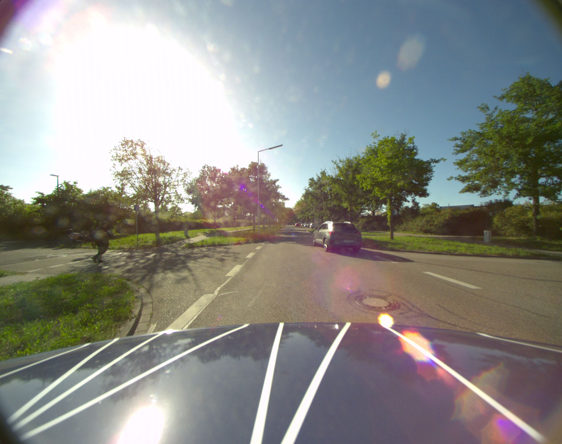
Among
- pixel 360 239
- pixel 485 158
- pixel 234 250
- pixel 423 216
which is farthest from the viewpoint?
pixel 423 216

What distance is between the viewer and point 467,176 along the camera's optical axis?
16439 mm

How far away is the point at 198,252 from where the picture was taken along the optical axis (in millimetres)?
11514

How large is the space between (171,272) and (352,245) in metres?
7.14

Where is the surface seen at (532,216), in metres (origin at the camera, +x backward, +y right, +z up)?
(-13.43, 17.04, 0.55)

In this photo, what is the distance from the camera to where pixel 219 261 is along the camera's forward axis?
8.70 m

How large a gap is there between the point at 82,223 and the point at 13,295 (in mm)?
22740

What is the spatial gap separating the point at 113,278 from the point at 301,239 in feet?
45.1

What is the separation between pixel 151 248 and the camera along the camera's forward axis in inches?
544

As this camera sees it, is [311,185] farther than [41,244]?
Yes

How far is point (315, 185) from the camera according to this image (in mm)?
40927

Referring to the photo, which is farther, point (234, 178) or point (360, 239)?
point (234, 178)

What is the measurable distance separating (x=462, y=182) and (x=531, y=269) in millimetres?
12548

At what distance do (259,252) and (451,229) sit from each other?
20.1 m

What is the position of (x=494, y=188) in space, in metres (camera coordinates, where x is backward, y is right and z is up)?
(-12.54, 13.46, 2.27)

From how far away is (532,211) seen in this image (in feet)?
43.9

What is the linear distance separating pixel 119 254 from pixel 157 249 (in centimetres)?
215

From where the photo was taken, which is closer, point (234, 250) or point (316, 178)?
point (234, 250)

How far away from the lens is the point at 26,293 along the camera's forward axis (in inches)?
184

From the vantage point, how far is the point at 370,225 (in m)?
35.1

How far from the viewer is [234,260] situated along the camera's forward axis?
8.85 meters

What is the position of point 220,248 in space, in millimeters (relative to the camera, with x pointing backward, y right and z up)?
(-13168, -4116, -1632)

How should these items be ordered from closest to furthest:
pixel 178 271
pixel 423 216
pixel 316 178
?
1. pixel 178 271
2. pixel 423 216
3. pixel 316 178
